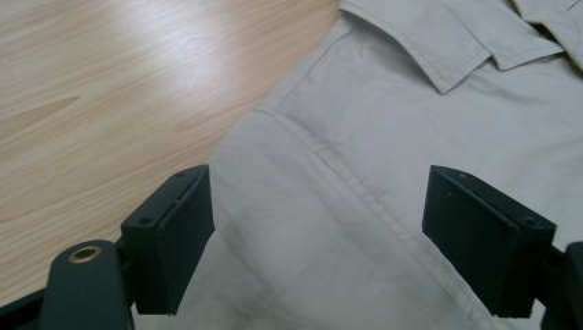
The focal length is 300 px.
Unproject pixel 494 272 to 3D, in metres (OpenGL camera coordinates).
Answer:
(0.046, -0.024, -0.067)

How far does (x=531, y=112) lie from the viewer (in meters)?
0.16

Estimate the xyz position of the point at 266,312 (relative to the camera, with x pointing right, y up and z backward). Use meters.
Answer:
(-0.009, -0.053, -0.107)

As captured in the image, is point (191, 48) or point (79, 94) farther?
point (191, 48)

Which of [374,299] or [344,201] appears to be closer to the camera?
[374,299]

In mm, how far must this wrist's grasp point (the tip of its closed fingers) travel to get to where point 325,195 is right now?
20

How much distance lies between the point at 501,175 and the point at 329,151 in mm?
81

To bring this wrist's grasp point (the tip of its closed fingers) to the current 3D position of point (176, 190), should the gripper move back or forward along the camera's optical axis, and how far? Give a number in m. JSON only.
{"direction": "back", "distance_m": 0.041}

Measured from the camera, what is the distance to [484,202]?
0.07m

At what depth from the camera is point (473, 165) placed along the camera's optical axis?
0.465ft

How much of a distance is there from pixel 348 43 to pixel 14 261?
0.641 feet

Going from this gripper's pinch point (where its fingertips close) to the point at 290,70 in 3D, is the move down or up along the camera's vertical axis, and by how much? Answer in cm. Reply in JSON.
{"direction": "up", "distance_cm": 6.3}

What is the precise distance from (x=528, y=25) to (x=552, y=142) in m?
0.10

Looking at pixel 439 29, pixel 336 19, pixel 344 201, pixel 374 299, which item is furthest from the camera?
pixel 336 19

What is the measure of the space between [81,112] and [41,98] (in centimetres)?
2.7

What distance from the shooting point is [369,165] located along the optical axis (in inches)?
5.54

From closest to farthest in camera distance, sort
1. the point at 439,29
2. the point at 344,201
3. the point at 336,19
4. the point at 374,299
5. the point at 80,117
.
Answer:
the point at 374,299, the point at 344,201, the point at 80,117, the point at 439,29, the point at 336,19

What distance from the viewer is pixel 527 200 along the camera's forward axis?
130mm

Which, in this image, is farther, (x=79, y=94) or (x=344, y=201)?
(x=79, y=94)

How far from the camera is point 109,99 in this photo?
0.531ft

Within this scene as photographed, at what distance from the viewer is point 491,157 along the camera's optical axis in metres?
0.14

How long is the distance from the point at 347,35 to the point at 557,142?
0.415ft

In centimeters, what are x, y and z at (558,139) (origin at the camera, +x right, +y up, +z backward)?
(13.2, 1.3, -14.6)

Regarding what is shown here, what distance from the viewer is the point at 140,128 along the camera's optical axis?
151 mm

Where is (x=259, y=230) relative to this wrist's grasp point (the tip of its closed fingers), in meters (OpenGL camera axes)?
(-0.023, -0.019, -0.010)

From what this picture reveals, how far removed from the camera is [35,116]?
0.15 metres

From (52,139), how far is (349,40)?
173 mm
